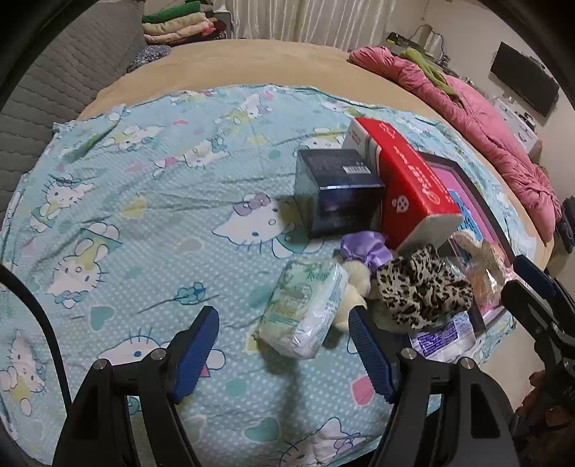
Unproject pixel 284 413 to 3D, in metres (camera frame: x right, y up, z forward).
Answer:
(0.000, -0.129, 0.141)

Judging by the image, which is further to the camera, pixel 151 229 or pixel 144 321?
pixel 151 229

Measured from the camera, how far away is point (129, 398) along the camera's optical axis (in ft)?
0.396

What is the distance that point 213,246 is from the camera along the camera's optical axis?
212 mm

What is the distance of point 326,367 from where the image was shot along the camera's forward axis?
6.62 inches

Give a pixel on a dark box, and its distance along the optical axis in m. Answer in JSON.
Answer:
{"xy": [337, 190], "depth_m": 0.194}

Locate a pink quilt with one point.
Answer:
[484, 119]

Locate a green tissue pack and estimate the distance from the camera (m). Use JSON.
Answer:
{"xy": [306, 308], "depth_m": 0.146}

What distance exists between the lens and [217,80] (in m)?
0.441

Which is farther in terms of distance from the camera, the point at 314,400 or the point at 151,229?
the point at 151,229

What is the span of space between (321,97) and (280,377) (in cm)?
56.7

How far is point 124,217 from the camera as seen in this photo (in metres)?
0.209

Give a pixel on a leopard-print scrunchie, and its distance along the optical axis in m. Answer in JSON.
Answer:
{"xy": [424, 291], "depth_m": 0.162}

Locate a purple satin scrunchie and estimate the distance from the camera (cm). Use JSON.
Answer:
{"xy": [363, 247], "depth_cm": 19.3}

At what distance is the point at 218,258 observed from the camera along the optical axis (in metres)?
0.206

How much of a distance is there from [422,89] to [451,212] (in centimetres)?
96.4

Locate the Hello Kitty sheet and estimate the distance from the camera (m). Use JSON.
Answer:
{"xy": [143, 215], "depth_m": 0.217}

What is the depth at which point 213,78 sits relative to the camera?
44.9cm

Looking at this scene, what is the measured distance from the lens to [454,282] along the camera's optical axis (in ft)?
0.552

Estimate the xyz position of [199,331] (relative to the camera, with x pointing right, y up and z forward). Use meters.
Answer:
(-0.039, -0.037, 0.091)

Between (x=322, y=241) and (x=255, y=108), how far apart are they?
324mm

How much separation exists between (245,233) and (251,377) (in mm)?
142
